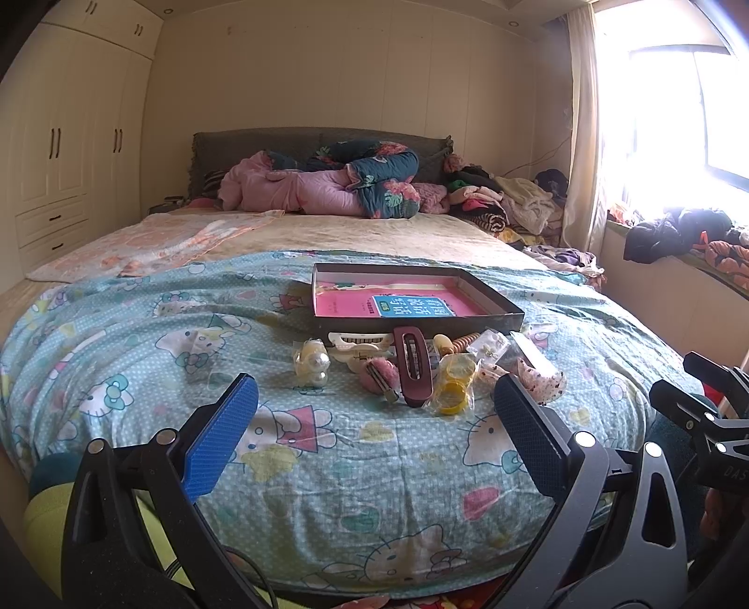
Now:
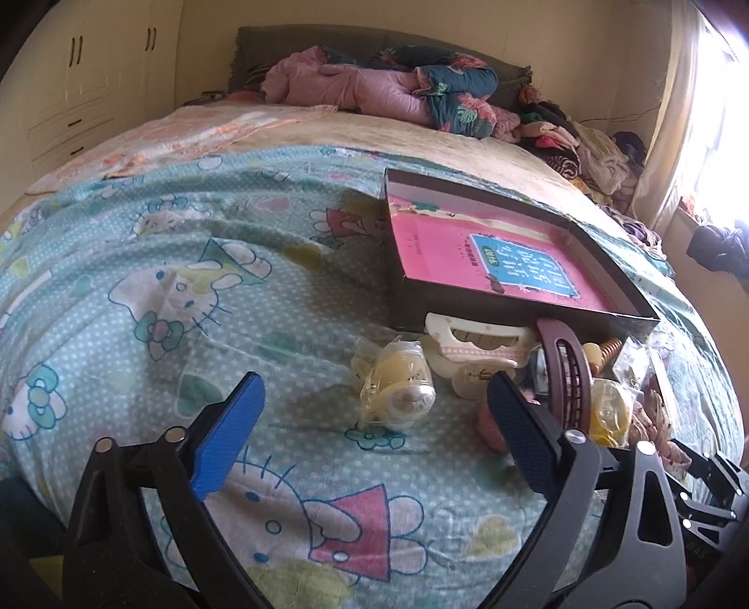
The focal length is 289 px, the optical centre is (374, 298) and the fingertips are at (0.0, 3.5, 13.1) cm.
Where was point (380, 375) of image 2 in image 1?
[302, 354]
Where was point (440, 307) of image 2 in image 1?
[337, 329]
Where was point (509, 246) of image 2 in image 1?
[402, 298]
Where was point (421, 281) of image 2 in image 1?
[324, 317]
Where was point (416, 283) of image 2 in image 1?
[319, 318]
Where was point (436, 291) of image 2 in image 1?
[334, 321]
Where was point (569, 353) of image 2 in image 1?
[415, 341]
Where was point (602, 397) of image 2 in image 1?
[450, 362]
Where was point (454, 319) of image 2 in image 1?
[344, 333]
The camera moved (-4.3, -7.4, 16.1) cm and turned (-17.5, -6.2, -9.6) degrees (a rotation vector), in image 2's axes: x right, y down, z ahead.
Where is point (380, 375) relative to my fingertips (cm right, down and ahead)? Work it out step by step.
In image 1: (302, 354)
Lens distortion: small
Corrected for the turn = (302, 354) rotated by (17.5, 6.2, 9.6) degrees = (334, 255)
Parallax in y = 255 - 375 = -120 px
Pixels from centre = 255 - 298 = -43 px
Depth = (focal length * move down - pixels from centre * move ahead) / parallax = (289 * (-7.4) - (-43) * 16.1) / (-120) = (-2138.6 - (-692.3)) / (-120) = -1446.3 / (-120) = 12.1 cm
Right of the camera = (x - centre x) * depth / focal length = (380 - 374) * 12.1 / 289 = 0.3 cm
Down from the camera = (y - centre y) * depth / focal length = (375 - 298) * 12.1 / 289 = 3.2 cm
From the fingertips = (right, down, depth) - fingertips = (0.3, 3.2, 12.1) - (0.0, 3.5, 13.1) = (0.3, -0.3, -1.0) cm
Would the fingertips close on that exact spot? yes
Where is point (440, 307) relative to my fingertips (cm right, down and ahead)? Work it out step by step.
In image 1: (337, 329)
Lens distortion: small
Corrected for the turn = (337, 329) rotated by (17.5, 6.2, 9.6) degrees = (371, 236)
Parallax in y = 236 - 307 = -71 px
Pixels from centre = 236 - 298 = -62 px
Depth = (focal length * move down - pixels from centre * move ahead) / parallax = (289 * (-7.4) - (-62) * 16.1) / (-71) = (-2138.6 - (-998.2)) / (-71) = -1140.4 / (-71) = 16.1 cm
Right of the camera = (x - centre x) * depth / focal length = (440 - 374) * 16.1 / 289 = 3.7 cm
Down from the camera = (y - centre y) * depth / focal length = (307 - 298) * 16.1 / 289 = 0.5 cm
From the fingertips = (right, down, depth) - fingertips = (3.7, 0.5, 16.1) - (0.0, 3.5, 13.1) = (3.7, -3.0, 3.0) cm
Would the fingertips close on that exact spot? no
